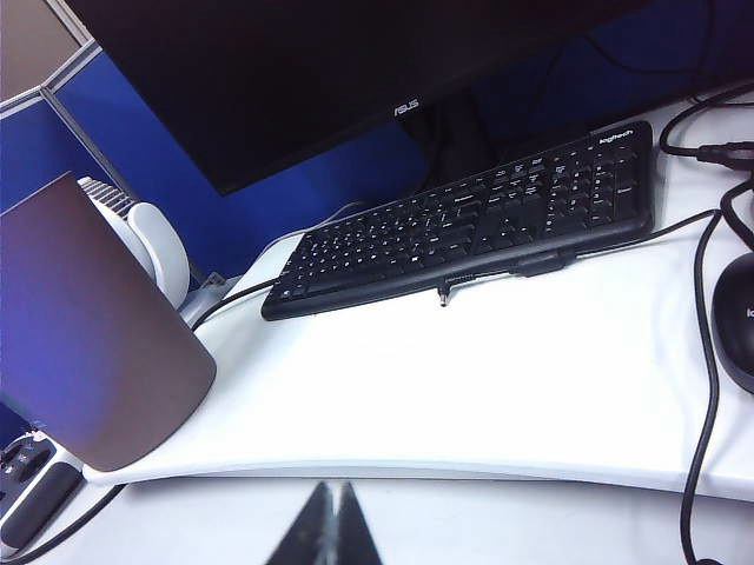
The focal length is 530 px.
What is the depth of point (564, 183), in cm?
48.0
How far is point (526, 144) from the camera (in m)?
0.618
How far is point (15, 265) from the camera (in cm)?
43.8
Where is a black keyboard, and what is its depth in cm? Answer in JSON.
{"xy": [522, 217], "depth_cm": 47.8}
